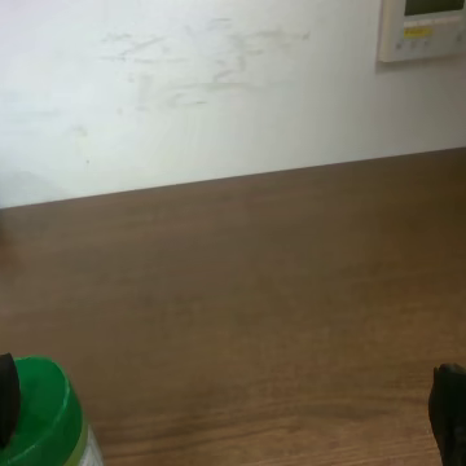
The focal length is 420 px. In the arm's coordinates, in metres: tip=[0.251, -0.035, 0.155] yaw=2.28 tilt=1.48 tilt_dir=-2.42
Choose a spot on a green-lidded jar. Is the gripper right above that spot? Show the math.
Green-lidded jar: at (52, 440)
Where the gripper would land: below the image
Offset right in the image ≈ -0.083 m
Offset up in the image ≈ 0.051 m
Image right, in the arm's axes = (cos(yaw), sin(yaw)) = (cos(2.28), sin(2.28)) = (-0.651, 0.759)
Image up, in the arm's axes = (-sin(yaw), cos(yaw)) = (-0.759, -0.651)
Move = offset right * image right + offset up * image up = -0.083 * (-0.651, 0.759) + 0.051 * (-0.759, -0.651) = (0.015, -0.096) m
Target = tip + move = (0.251, -0.035) + (0.015, -0.096) = (0.266, -0.131) m
Distance to move = sqrt(0.015^2 + (-0.096)^2) = 0.097 m
Lined up (within 0.02 m)? 0.097 >= 0.02, so no
